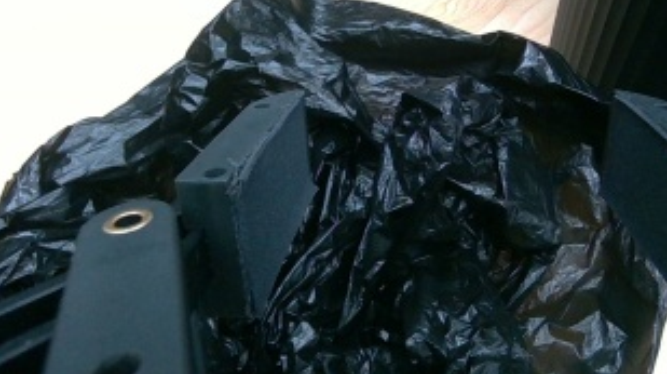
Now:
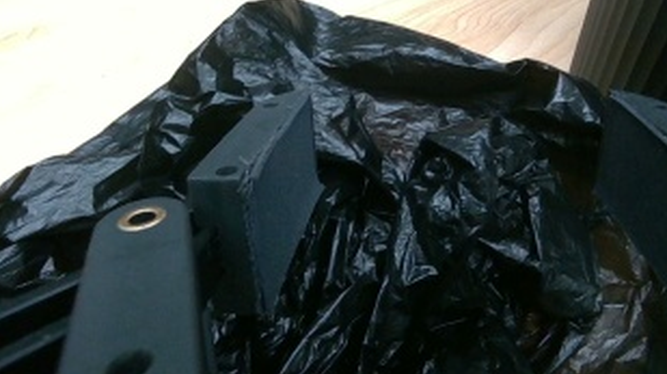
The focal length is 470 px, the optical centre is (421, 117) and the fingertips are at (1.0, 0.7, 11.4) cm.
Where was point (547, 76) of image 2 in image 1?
[516, 45]
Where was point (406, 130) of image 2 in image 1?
[395, 98]
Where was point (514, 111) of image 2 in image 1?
[489, 77]
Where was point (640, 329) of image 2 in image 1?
[599, 264]
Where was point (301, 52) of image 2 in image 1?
[300, 28]
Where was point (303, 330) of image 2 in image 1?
[302, 252]
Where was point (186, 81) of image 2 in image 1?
[201, 50]
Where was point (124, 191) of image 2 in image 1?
[149, 146]
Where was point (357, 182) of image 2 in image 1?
[350, 138]
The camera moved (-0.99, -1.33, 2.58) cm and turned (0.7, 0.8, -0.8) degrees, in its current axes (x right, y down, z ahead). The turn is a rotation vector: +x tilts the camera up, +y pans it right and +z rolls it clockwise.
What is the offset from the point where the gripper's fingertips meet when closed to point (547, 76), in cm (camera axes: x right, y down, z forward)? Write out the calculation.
Same point in image 1: (516, 45)
Lens distortion: small
Corrected for the turn = (516, 45) rotated by (-0.7, -0.8, 0.8) degrees = (510, 52)
Parallax in x = 510 − 547 = -37 px
Pixels from centre = 510 − 421 = 89 px
Depth = (focal length × move right − pixels from centre × move ahead) / parallax = (470 × (-0.99) − 89 × 2.58) / (-37) = (-465.3 − 229.62) / (-37) = -694.92 / (-37) = 18.8 cm
Right of the camera = (x − centre x) × depth / focal length = (547 − 421) × 18.8 / 470 = 5.0 cm
Down from the camera = (y − centre y) × depth / focal length = (76 − 117) × 18.8 / 470 = -1.6 cm
From the fingertips = (right, down, depth) − fingertips = (5.0, -1.6, 18.8) − (1.0, 0.7, 11.4) = (4.0, -2.3, 7.4) cm
Between the fingers? no
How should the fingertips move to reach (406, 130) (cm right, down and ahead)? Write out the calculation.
Same point in image 1: (395, 98)
Lens distortion: small
Corrected for the turn = (395, 98) rotated by (-0.7, -0.8, 0.8) degrees = (389, 103)
Parallax in y = 103 − 130 = -27 px
Pixels from centre = 103 − 117 = -14 px
Depth = (focal length × move down − pixels from centre × move ahead) / parallax = (470 × (-1.33) − (-14) × 2.58) / (-27) = (-625.1 − (-36.12)) / (-27) = -588.98 / (-27) = 21.8 cm
Right of the camera = (x − centre x) × depth / focal length = (406 − 421) × 21.8 / 470 = -0.7 cm
Down from the camera = (y − centre y) × depth / focal length = (130 − 117) × 21.8 / 470 = 0.6 cm
From the fingertips = (right, down, depth) − fingertips = (-0.7, 0.6, 21.8) − (1.0, 0.7, 11.4) = (-1.7, -0.1, 10.4) cm
Between the fingers? no
